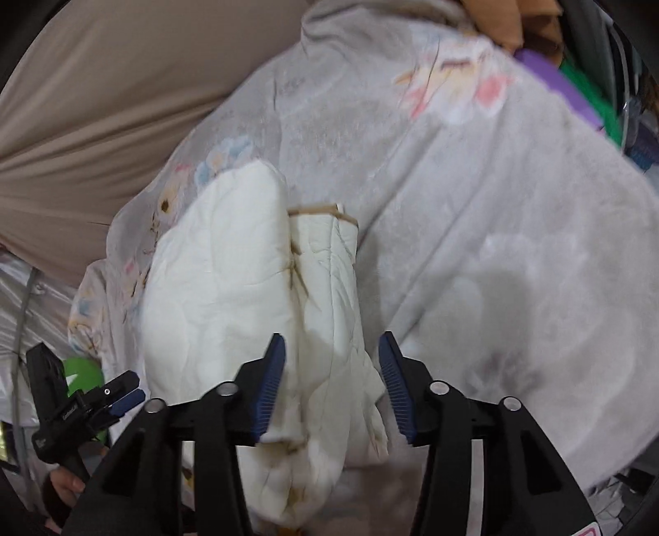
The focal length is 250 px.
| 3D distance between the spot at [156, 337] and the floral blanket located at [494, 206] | 12in |
